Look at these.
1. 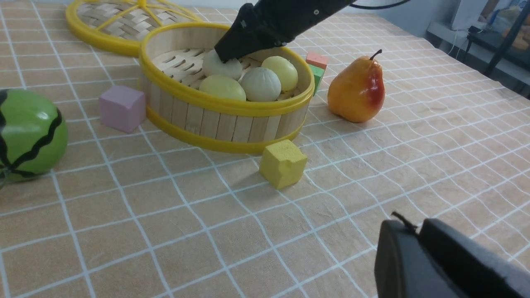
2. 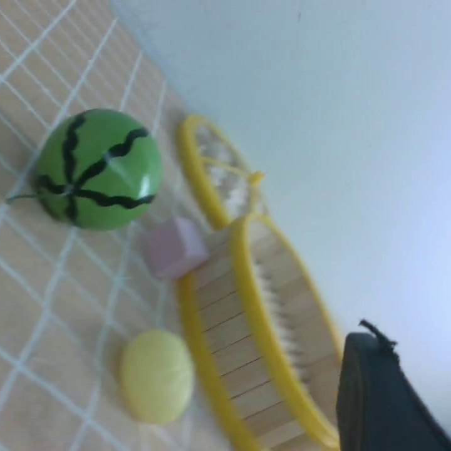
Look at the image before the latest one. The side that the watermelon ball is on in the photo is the left.
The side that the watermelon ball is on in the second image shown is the left.
